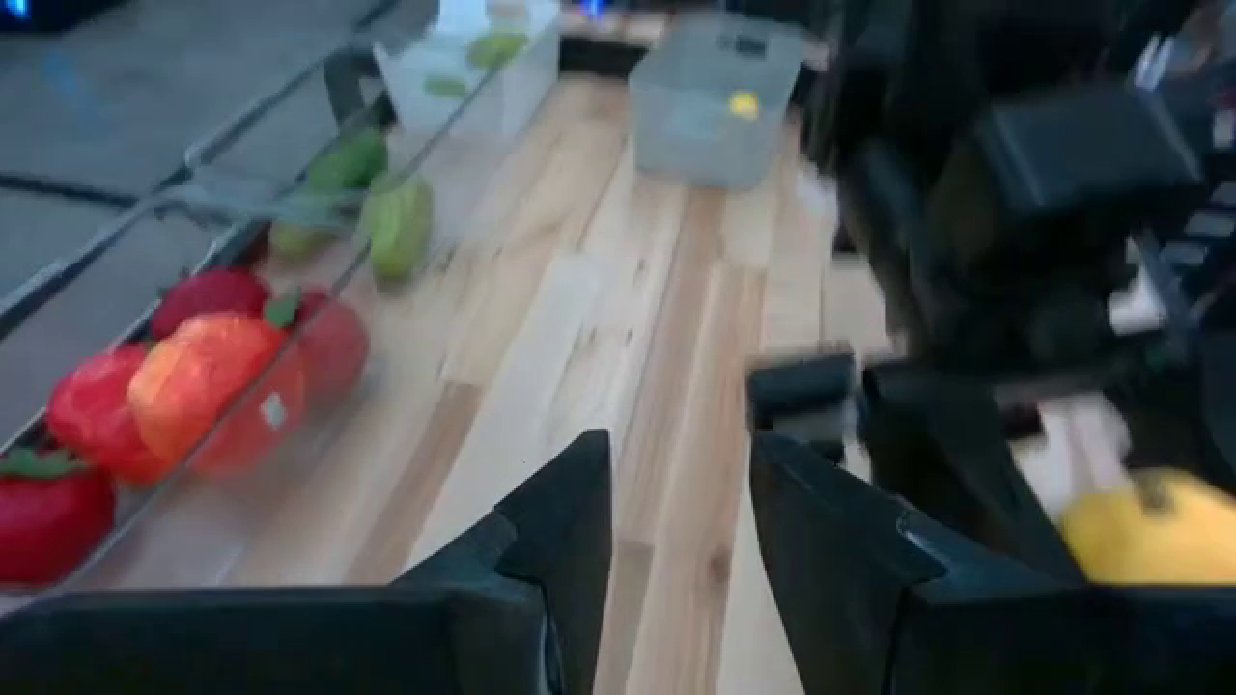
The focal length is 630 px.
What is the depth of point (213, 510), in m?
0.361
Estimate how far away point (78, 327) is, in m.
0.364
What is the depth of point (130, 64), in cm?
260.1
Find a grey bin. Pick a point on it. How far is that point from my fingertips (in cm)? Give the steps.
Where the fingertips would meet: at (682, 463), depth: about 11.0 cm
Grey bin: at (727, 55), depth: about 67.2 cm
Ahead = object depth - fingertip depth = 67.2 - 11.0 = 56.2 cm
Right of the fingertips: about 10.1 cm
Down from the fingertips: about -34.2 cm
Total distance = sqrt(ahead^2 + right^2 + down^2) = sqrt(56.2^2 + 10.1^2 + (-34.2)^2) = 66.6 cm
